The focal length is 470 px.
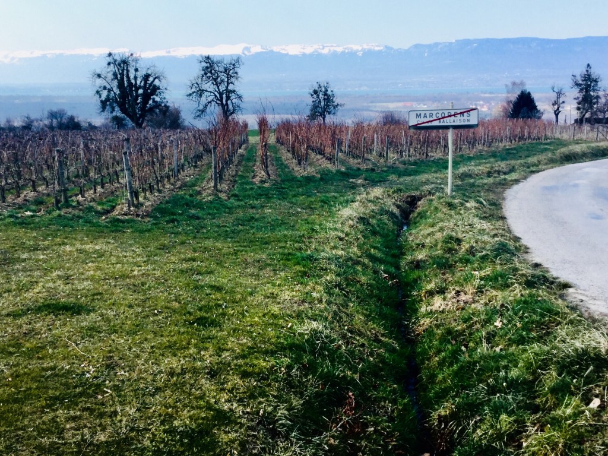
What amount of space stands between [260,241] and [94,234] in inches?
144

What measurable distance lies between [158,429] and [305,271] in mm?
4395

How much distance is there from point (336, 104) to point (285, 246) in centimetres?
5015

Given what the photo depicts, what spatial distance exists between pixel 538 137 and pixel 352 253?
43.0m

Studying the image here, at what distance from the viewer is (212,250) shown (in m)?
9.43

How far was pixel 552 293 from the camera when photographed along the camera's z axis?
6.70 metres

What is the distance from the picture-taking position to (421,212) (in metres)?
13.3

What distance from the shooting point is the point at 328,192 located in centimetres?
1678

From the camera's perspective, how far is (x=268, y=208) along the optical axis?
1370 centimetres

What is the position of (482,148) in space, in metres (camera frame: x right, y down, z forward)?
(13.33, -5.92, 35.09)

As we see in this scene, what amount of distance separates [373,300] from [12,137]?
26.9 meters

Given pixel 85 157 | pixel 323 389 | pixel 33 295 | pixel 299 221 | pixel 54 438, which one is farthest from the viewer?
pixel 85 157

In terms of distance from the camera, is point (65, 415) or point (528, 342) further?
point (528, 342)

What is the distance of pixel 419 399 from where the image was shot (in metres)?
5.77

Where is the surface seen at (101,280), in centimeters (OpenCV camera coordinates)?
(-319, 83, 741)

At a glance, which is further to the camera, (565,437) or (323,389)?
(323,389)

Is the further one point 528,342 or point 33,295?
point 33,295

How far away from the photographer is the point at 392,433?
5.02m

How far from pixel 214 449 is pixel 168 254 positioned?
5.33 metres

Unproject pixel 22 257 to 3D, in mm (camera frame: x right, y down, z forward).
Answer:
(-4964, 519, 8297)

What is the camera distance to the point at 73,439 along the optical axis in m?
4.08

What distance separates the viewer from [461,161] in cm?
2772

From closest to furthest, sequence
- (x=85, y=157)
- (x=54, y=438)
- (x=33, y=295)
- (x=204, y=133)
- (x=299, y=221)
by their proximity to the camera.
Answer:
(x=54, y=438)
(x=33, y=295)
(x=299, y=221)
(x=85, y=157)
(x=204, y=133)
